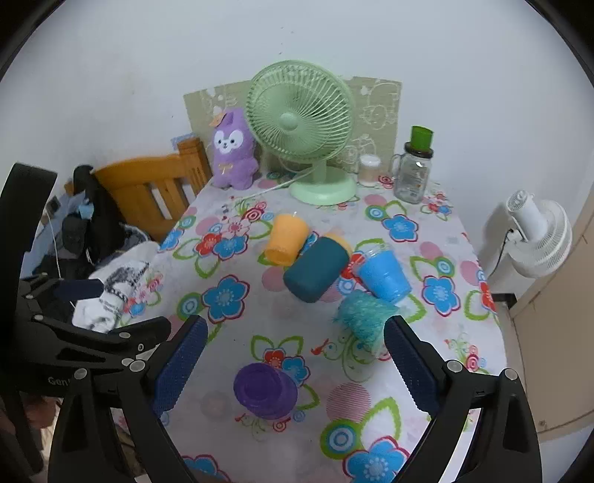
the orange cup at x=289, y=233 grip opening: 2.3 inches
the green lid at x=421, y=136 depth (from camera): 15.4 inches
camera proximity the purple cup at x=263, y=388 vs the orange cup at x=289, y=233: the purple cup
the orange cup at x=289, y=233 size along longest axis: 3.8 inches
